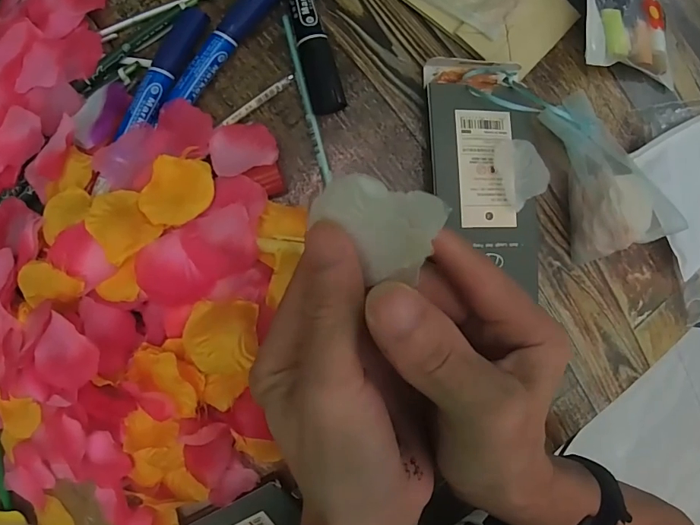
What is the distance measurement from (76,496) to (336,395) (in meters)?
0.299

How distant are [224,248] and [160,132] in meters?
0.087

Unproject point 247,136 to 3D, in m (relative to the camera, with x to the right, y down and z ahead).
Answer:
(-0.063, -0.078, 0.276)

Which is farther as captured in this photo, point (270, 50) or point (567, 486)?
point (270, 50)

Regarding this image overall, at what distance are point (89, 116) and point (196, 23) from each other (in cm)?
8.9

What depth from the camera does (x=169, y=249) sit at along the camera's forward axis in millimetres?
252

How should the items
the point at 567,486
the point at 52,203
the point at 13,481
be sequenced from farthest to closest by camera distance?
the point at 13,481, the point at 52,203, the point at 567,486

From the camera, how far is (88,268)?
0.783 ft

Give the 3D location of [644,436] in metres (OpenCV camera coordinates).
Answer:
(0.847, 0.475, 1.081)

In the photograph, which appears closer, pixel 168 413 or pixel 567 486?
pixel 567 486

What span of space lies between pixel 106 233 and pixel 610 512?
31.6 centimetres

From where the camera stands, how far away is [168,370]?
236mm

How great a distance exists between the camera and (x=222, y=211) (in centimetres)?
26.6

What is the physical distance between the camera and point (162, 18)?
26.9 centimetres

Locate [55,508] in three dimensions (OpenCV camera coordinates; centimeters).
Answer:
(-25.1, 18.9, 29.2)

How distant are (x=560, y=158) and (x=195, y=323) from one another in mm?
253

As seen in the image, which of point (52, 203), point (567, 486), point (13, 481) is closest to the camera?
point (567, 486)

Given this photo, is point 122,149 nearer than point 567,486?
No

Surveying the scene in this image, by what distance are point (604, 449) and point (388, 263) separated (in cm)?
124.0

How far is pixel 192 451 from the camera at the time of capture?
9.97 inches

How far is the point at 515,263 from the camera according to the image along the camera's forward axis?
27.6 cm

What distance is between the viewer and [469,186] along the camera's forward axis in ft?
0.900

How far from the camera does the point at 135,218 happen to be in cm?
25.5
